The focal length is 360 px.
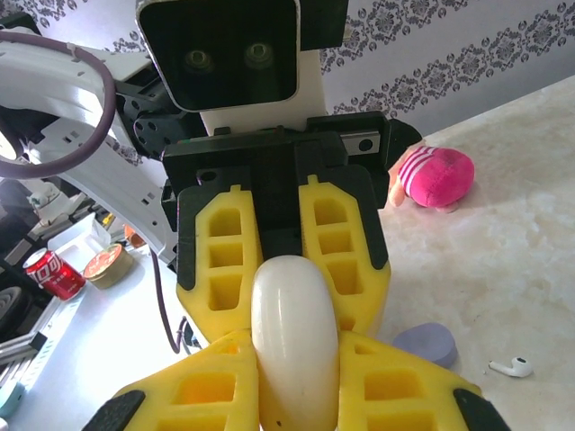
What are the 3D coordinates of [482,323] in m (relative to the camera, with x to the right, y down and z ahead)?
(0.194, 0.107, 0.348)

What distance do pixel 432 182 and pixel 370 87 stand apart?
270mm

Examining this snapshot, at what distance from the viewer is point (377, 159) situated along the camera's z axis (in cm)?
15.7

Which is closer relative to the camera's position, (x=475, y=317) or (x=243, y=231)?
(x=243, y=231)

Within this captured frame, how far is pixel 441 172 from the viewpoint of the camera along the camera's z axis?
0.459 meters

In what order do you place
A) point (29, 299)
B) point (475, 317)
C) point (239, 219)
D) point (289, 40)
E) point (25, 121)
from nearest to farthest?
point (289, 40), point (239, 219), point (25, 121), point (475, 317), point (29, 299)

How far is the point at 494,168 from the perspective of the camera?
505 millimetres

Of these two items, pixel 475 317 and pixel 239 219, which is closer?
pixel 239 219

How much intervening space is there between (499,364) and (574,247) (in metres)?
0.157

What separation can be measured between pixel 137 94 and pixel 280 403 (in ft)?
0.753

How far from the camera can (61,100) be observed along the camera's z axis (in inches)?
11.37

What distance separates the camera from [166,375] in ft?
0.223

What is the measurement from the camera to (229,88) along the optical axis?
4.51 inches

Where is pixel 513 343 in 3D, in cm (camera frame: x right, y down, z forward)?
(20.8, 11.8, 32.2)

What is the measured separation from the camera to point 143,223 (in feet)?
1.262

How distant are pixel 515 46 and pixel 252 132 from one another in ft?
2.216

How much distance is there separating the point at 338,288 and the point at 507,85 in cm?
71.2

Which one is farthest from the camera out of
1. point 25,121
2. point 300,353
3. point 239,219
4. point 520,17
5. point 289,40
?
point 520,17

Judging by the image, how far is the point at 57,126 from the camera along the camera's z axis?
0.336m

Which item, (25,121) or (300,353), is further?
(25,121)

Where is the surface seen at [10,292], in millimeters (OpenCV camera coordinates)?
(-1024, 286, 1290)

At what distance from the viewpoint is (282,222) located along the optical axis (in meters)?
0.149

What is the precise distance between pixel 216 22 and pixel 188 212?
0.200 ft
